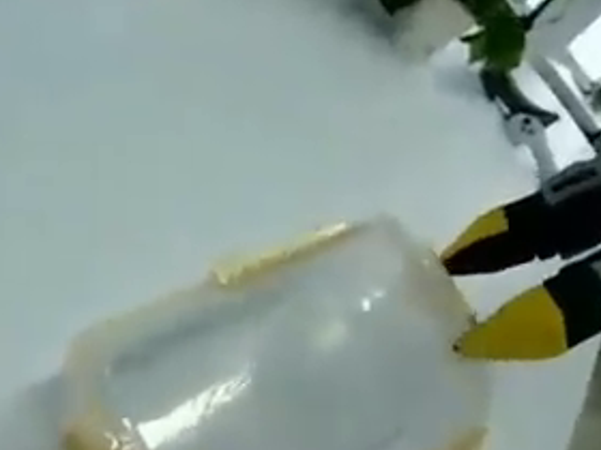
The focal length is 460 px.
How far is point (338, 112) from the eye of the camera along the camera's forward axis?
40.3cm

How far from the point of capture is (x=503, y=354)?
6.52 inches

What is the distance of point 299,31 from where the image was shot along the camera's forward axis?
1.517ft

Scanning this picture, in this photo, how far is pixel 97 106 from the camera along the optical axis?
0.823 ft

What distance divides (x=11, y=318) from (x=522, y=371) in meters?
0.397

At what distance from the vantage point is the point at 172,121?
0.279 meters

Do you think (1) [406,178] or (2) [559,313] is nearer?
(2) [559,313]

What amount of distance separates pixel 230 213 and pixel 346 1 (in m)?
0.493

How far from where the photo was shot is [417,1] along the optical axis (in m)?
0.551

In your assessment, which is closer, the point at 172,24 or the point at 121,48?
the point at 121,48

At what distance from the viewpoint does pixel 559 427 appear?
363 mm

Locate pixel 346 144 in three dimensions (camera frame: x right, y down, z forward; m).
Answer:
(0.039, -0.068, 0.378)

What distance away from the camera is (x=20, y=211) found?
0.618ft

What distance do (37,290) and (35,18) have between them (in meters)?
0.215

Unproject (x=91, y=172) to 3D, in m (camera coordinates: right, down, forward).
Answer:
(-0.110, -0.030, 0.224)

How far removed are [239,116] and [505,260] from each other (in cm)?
20.1

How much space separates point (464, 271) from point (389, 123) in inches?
9.95

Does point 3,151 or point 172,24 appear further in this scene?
point 172,24

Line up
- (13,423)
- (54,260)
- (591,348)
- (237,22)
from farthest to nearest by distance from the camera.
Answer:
(591,348) → (237,22) → (54,260) → (13,423)

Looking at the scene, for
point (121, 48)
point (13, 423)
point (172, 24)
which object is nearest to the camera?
point (13, 423)

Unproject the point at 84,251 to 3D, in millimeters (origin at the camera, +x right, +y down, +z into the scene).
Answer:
(-101, 11, 198)

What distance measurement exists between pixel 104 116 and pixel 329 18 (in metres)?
0.381

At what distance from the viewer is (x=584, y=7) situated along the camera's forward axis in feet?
11.982
